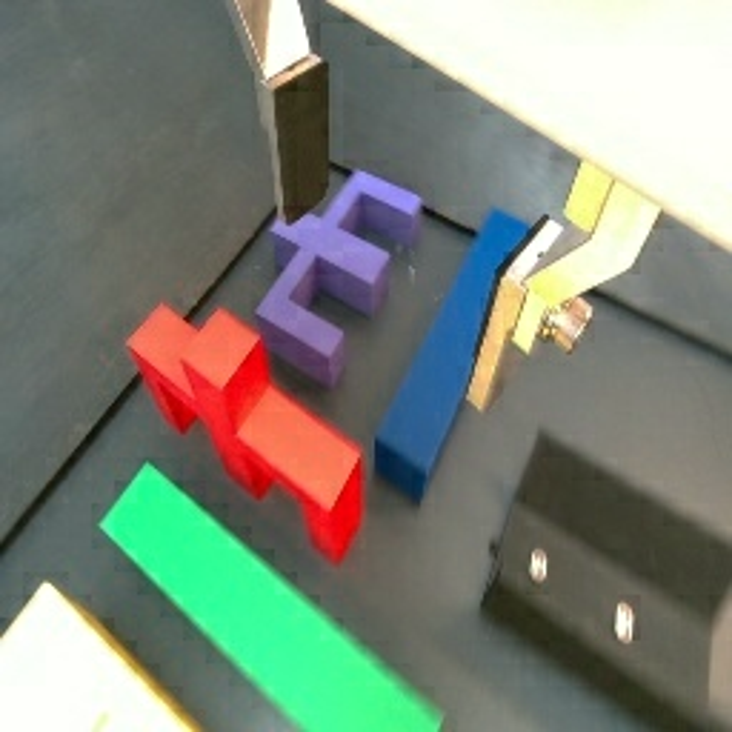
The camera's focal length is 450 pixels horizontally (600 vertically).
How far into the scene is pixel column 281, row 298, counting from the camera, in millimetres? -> ~343 millimetres
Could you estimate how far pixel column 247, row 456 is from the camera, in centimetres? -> ~25.8 centimetres
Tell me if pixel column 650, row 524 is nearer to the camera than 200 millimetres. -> nope
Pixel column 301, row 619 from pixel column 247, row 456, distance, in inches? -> ~2.9 inches
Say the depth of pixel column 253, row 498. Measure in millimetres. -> ~301 millimetres
